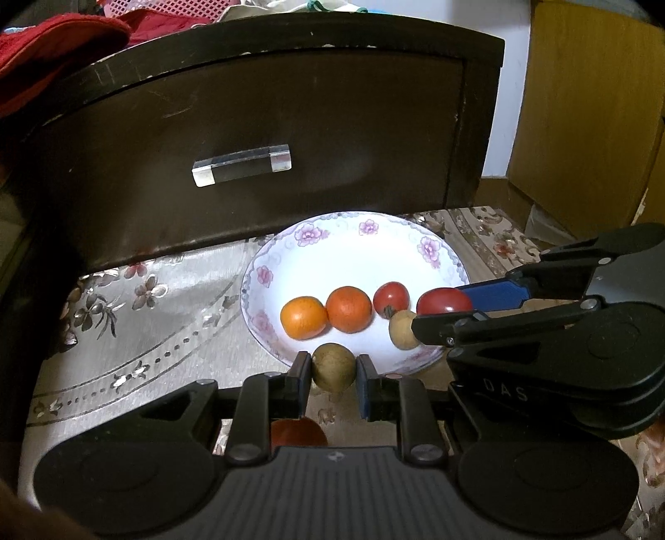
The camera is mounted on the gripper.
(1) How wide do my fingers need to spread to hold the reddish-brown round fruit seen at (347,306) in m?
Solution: About 0.033 metres across.
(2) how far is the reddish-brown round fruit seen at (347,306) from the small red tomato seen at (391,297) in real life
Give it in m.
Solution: 0.035 metres
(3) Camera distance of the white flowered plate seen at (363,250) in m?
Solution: Its depth is about 0.297 metres.
